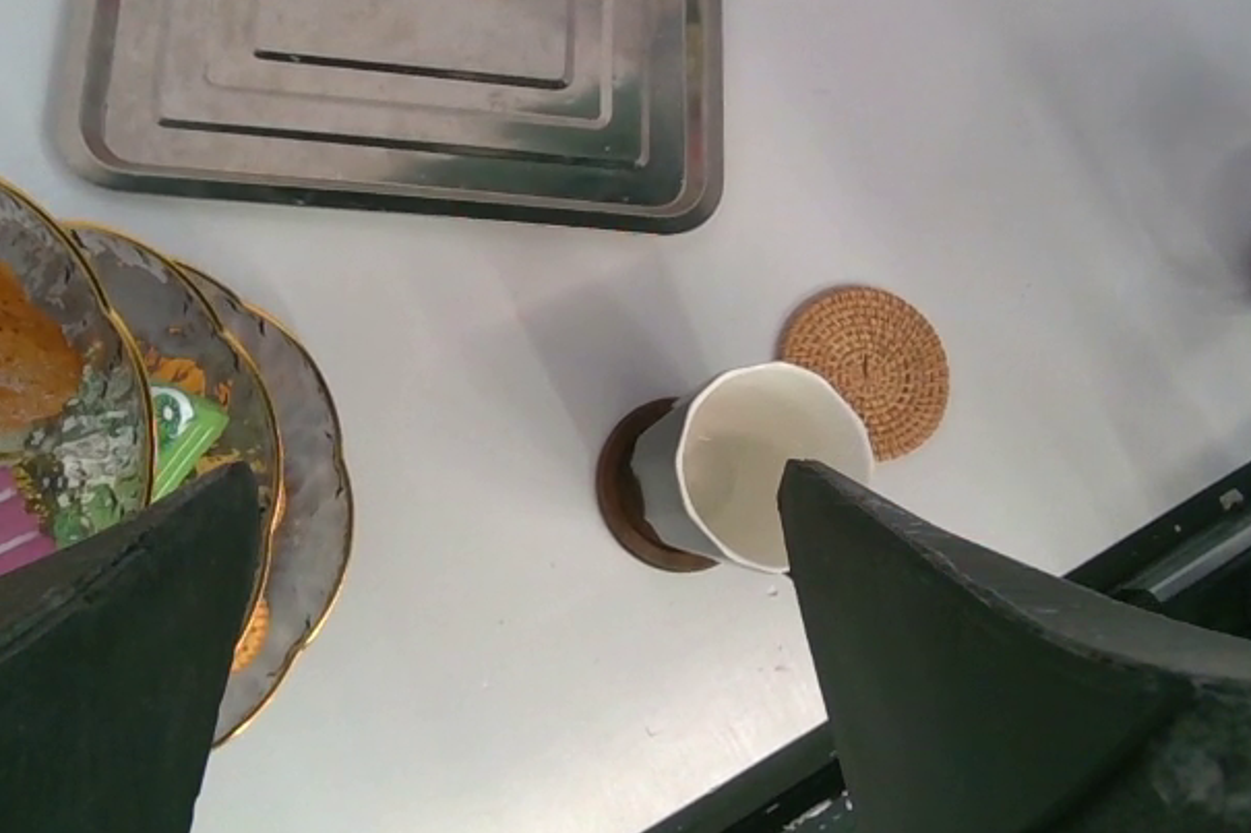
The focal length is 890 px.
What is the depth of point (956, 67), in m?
0.540
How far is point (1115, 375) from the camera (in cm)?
51.7
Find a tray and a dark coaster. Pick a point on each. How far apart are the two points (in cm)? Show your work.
Tray: at (449, 58), depth ~ 49.1 cm
Dark coaster: at (619, 492), depth ~ 45.6 cm
Offset in the image plane ~ 25.2 cm
Depth offset = 49.1 - 45.6 = 3.5 cm
Distance = sqrt(offset in the image plane**2 + depth offset**2) = sqrt(25.2**2 + 3.5**2) = 25.4 cm
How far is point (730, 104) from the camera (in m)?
0.513
